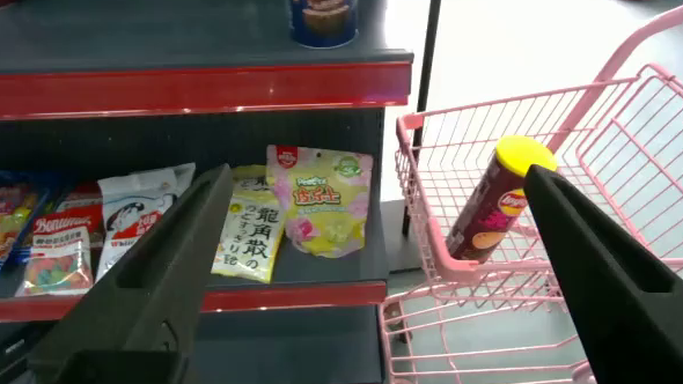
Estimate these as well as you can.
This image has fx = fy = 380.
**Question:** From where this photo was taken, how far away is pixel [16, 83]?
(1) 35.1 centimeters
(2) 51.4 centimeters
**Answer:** (1) 35.1 centimeters

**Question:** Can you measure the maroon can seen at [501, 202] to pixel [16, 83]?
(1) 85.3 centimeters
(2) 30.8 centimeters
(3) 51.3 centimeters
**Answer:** (3) 51.3 centimeters

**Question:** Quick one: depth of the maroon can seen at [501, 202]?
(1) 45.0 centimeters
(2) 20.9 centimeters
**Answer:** (1) 45.0 centimeters

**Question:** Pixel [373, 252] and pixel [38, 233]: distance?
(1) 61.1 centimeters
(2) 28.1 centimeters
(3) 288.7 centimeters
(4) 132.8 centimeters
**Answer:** (1) 61.1 centimeters

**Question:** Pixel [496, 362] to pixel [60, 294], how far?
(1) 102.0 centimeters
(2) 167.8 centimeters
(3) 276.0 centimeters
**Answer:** (1) 102.0 centimeters

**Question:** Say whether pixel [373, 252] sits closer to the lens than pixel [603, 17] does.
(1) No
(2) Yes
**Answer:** (2) Yes

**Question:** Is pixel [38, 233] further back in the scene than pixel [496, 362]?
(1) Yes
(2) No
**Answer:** (2) No

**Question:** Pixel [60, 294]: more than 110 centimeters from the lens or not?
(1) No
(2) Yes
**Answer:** (1) No

